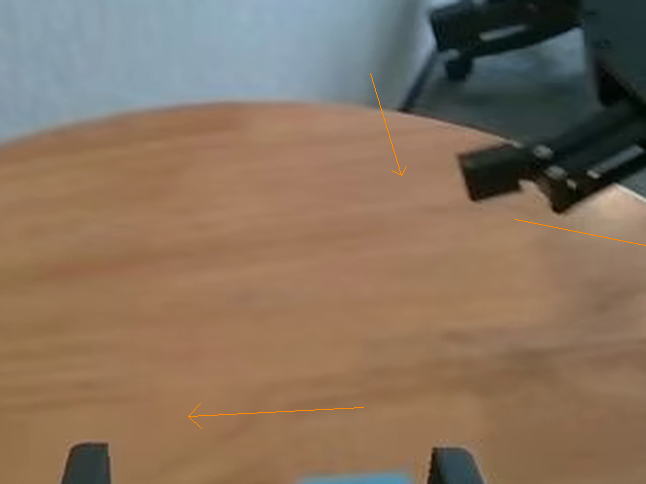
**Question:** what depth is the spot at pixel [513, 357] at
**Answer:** About 37.1 cm.

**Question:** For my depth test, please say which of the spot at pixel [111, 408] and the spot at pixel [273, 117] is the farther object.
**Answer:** The spot at pixel [273, 117].

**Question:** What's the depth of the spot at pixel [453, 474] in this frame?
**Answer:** About 16.9 cm.

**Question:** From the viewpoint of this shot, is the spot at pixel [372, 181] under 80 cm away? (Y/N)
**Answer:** Y.

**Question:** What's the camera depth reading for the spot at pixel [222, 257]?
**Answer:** About 42.6 cm.

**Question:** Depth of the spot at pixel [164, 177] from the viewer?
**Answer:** About 47.7 cm.

